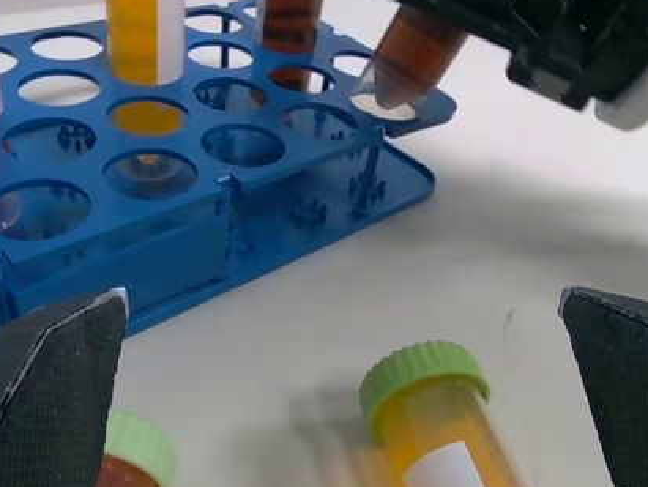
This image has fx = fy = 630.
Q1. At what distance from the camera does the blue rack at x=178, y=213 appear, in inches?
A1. approx. 7.0 inches

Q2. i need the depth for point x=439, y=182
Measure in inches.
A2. approx. 11.4 inches

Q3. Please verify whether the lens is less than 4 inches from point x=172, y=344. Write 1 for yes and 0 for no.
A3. 0

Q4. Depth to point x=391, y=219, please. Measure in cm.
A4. approx. 26.2 centimetres

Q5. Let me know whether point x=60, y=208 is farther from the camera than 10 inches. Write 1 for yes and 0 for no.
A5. 0

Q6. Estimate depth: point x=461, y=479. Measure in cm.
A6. approx. 13.9 centimetres

